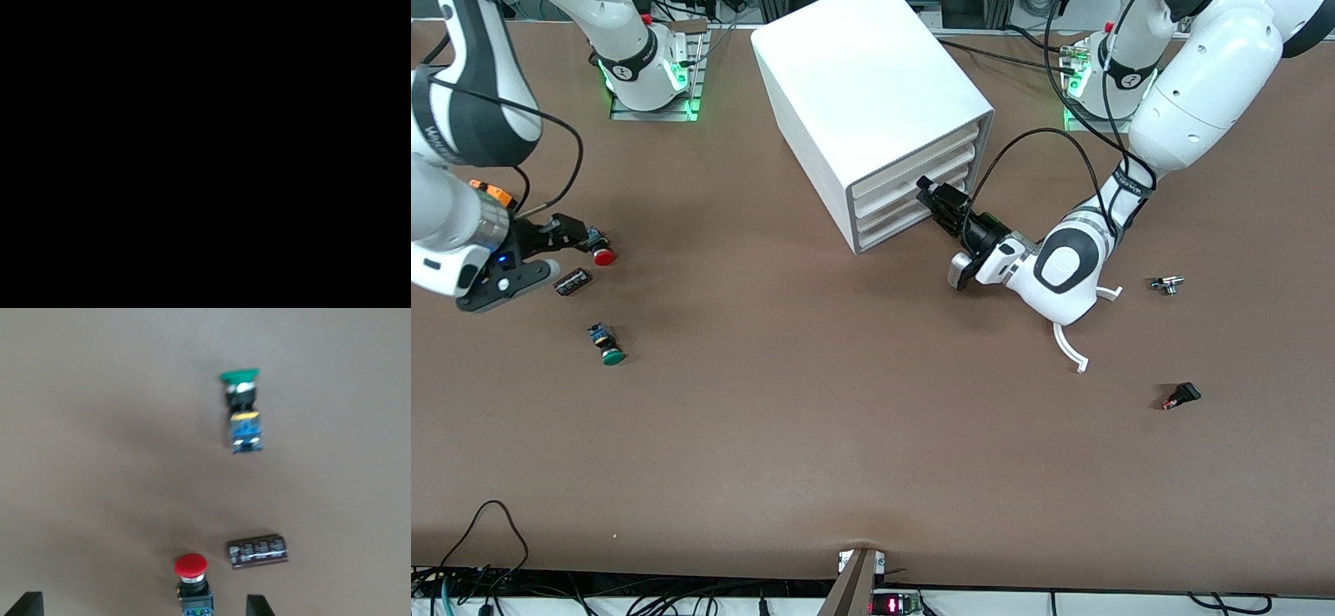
What is the projected distance from the fingertips to the red button seen at column 192, row 587 along the approach direction? Reply in plain English. Answer: The along-axis distance from the fingertips to the red button seen at column 192, row 587 works out to 21.7 centimeters.
If I wanted my jaws lined up with the red button seen at column 192, row 587, how far would I slide sideways? Reply in plain English. Answer: The lateral move that lines the hand up with the red button seen at column 192, row 587 is 3.7 centimeters to the right.
